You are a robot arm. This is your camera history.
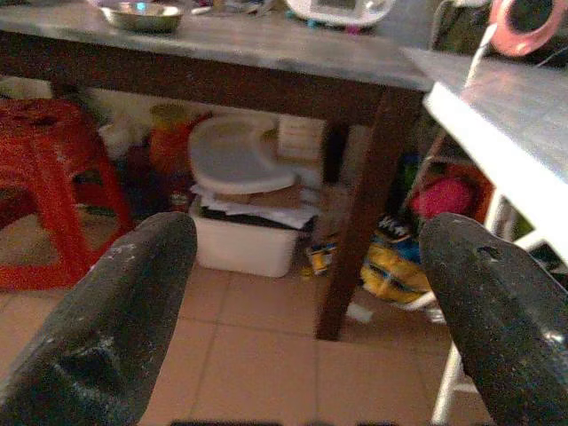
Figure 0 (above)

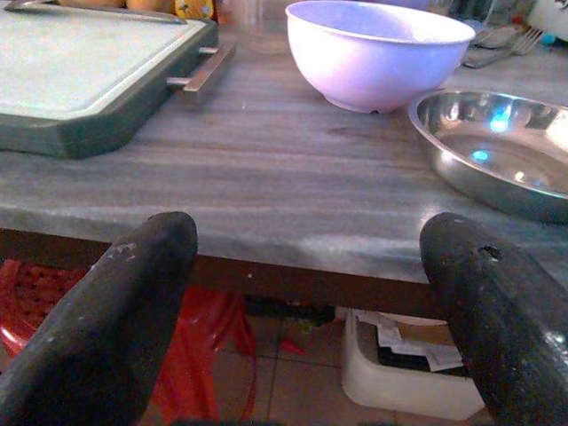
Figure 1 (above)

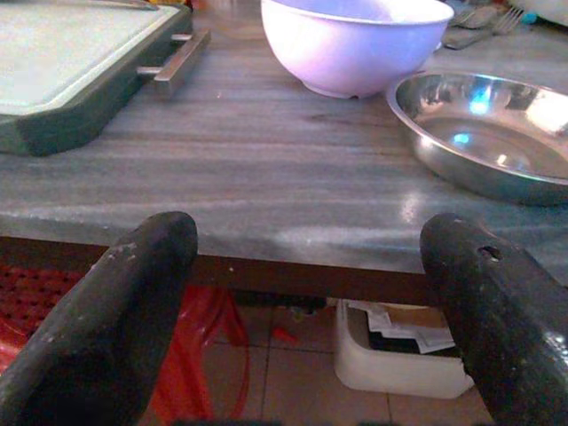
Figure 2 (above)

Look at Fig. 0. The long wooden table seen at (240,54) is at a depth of 522 millimetres.
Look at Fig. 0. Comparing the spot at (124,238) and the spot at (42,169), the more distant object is the spot at (42,169).
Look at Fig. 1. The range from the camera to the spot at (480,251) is 78 millimetres.
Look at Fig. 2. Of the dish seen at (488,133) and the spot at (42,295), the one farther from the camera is the spot at (42,295).
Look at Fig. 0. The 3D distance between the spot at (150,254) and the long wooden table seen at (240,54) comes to 510 millimetres.
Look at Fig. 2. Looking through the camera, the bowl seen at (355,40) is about 221 millimetres away.
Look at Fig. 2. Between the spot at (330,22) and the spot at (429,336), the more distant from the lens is the spot at (429,336).
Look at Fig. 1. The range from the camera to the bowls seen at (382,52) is 225 millimetres.
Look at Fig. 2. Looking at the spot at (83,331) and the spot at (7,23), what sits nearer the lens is the spot at (83,331).
